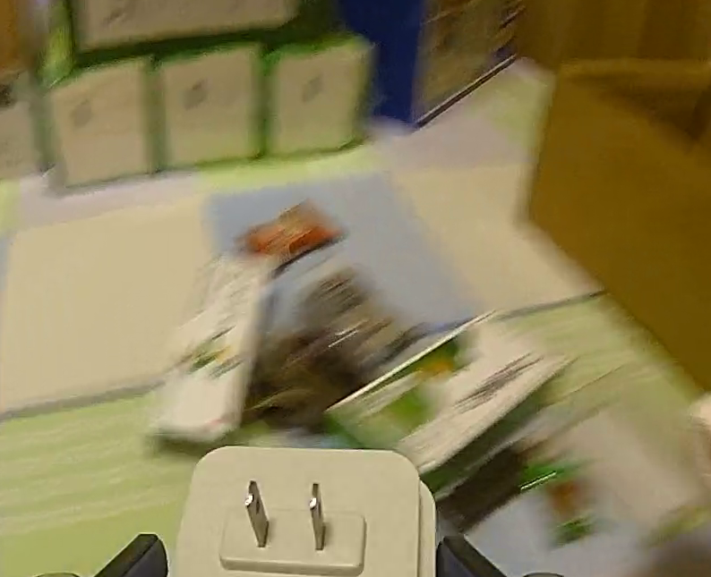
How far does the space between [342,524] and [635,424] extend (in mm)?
274

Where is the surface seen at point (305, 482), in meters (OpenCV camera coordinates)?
(-0.011, 0.043, 0.144)

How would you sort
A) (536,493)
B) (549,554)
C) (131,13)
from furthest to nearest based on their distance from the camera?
1. (131,13)
2. (536,493)
3. (549,554)

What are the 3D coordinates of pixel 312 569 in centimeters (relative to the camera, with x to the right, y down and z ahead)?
(-0.8, 5.5, 12.3)

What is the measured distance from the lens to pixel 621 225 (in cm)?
40.6

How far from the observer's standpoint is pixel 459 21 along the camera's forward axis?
1.917 feet

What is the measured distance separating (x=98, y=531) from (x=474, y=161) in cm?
42.2

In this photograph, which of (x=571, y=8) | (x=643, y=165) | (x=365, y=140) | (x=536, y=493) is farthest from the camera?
(x=571, y=8)

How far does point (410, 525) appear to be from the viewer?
0.13 meters

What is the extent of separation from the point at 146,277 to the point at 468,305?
0.20 m

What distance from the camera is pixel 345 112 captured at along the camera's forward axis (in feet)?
1.74

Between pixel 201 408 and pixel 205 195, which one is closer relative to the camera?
pixel 201 408

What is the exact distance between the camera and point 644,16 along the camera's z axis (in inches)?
34.92

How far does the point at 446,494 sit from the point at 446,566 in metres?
0.18

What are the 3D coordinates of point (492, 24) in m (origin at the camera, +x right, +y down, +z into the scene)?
(0.147, -0.283, 0.664)

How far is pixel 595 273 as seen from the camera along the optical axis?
0.44 meters

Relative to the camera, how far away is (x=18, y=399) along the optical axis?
322mm

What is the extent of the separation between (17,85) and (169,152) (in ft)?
0.43

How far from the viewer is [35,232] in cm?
43.7

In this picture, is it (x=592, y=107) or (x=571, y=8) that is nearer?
(x=592, y=107)

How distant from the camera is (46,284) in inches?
15.55

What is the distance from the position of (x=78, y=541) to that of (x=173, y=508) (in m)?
0.05

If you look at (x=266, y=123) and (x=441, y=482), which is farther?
(x=266, y=123)
